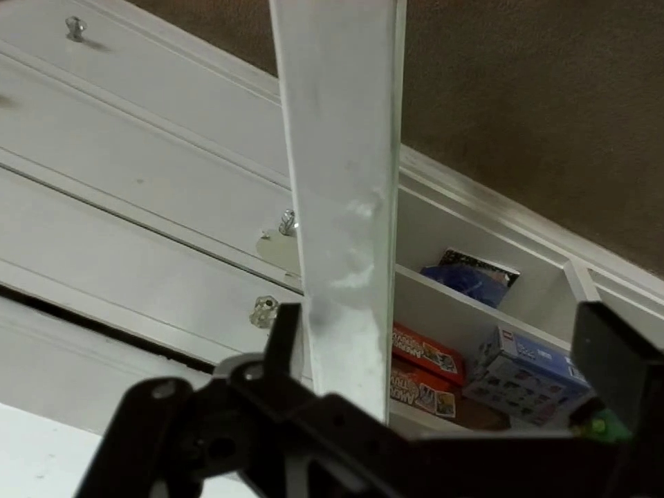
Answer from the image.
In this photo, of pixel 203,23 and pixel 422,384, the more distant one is pixel 203,23.
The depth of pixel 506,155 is 1.132 meters.
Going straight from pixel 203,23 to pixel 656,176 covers 1.047 meters.
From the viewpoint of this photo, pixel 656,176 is 1.118 meters away.
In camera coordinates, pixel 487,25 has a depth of 0.972 meters.
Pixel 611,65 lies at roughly 0.986 meters from the camera.
